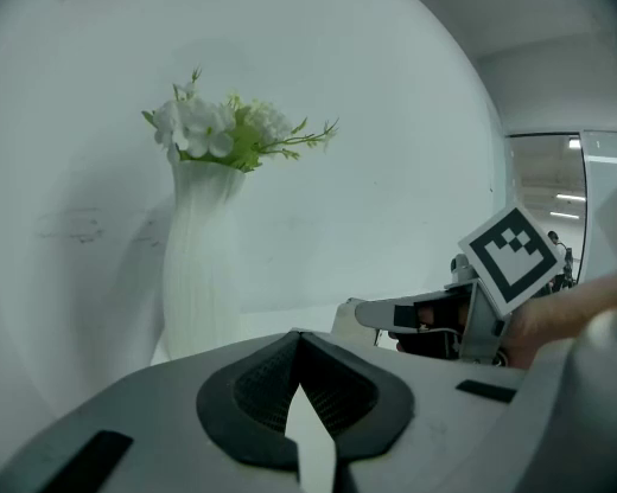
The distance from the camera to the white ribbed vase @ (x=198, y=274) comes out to 15.1 cm.
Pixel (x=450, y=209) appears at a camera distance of 65.6 cm.
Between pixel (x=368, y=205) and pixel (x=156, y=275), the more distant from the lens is pixel (x=368, y=205).
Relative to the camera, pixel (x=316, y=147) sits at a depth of 35.0 cm.
